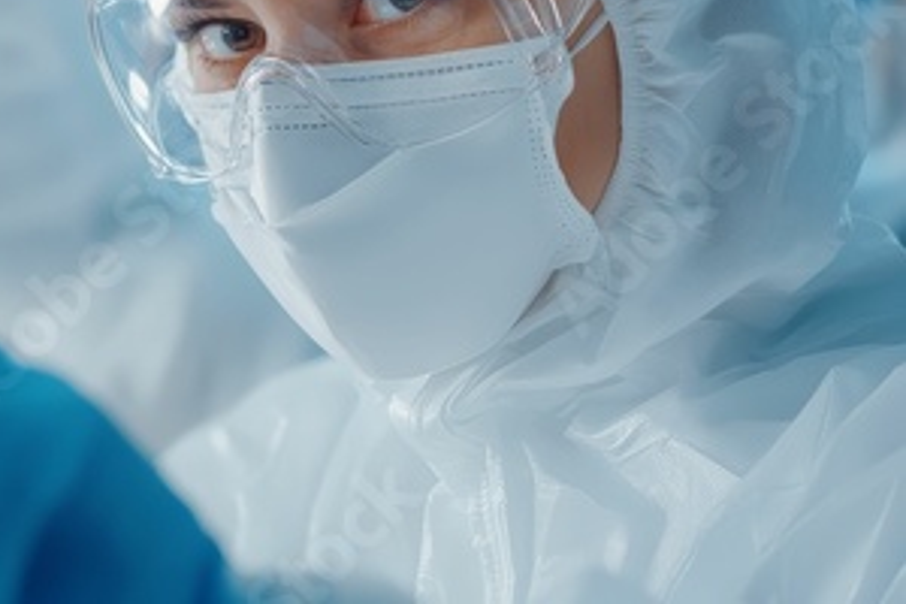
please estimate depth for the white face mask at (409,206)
Approximately 0.852 meters.

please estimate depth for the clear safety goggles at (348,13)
Approximately 0.856 meters.

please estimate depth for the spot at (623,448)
Approximately 0.868 meters.

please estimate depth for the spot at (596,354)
Approximately 0.862 meters.

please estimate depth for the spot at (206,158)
Approximately 0.897 meters.

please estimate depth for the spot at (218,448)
Approximately 0.999 meters.

